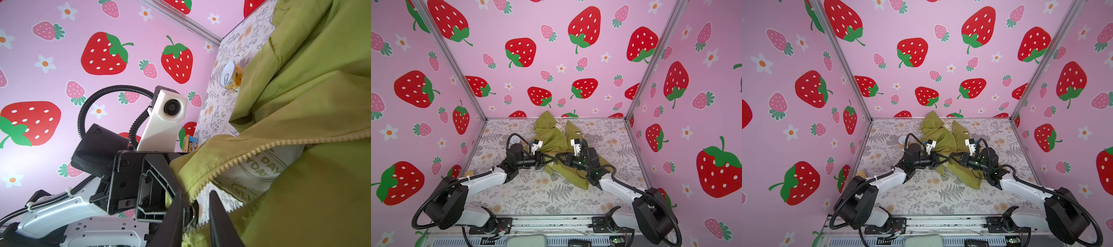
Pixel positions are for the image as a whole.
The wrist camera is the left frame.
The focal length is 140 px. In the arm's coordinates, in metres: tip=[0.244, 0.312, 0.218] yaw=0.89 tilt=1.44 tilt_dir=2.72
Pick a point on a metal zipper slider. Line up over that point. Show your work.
Metal zipper slider: pixel (192, 214)
Where the gripper would land: (196, 200)
Gap right in the picture: about -0.018 m
Gap up in the picture: about -0.003 m
Picture right, in the arm's axes = (cos(yaw), sin(yaw)) = (cos(0.89), sin(0.89)) = (0.629, 0.777)
Picture up, in the arm's axes = (-sin(yaw), cos(yaw)) = (-0.777, 0.629)
Move = gap right * picture right + gap up * picture up = -0.018 * (0.629, 0.777) + (-0.003) * (-0.777, 0.629) = (-0.009, -0.016) m
Goal = tip + move = (0.244, 0.312) + (-0.009, -0.016) = (0.235, 0.296) m
Distance to move = sqrt((-0.009)^2 + (-0.016)^2) = 0.018 m
Lined up already (within 0.02 m)? 0.018 < 0.02, so yes
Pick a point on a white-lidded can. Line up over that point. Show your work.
White-lidded can: pixel (231, 76)
Where the gripper would land: (196, 200)
Gap right in the picture: about -0.025 m (measured parallel to the ground, though from here the point appears right of the landing spot)
Gap up in the picture: about 0.338 m
Picture right, in the arm's axes = (cos(yaw), sin(yaw)) = (cos(0.89), sin(0.89)) = (0.629, 0.777)
Picture up, in the arm's axes = (-sin(yaw), cos(yaw)) = (-0.777, 0.629)
Move = gap right * picture right + gap up * picture up = -0.025 * (0.629, 0.777) + 0.338 * (-0.777, 0.629) = (-0.278, 0.193) m
Goal = tip + move = (0.244, 0.312) + (-0.278, 0.193) = (-0.034, 0.505) m
Distance to move = sqrt((-0.278)^2 + 0.193^2) = 0.338 m
Lined up already (within 0.02 m)? 0.338 >= 0.02, so no
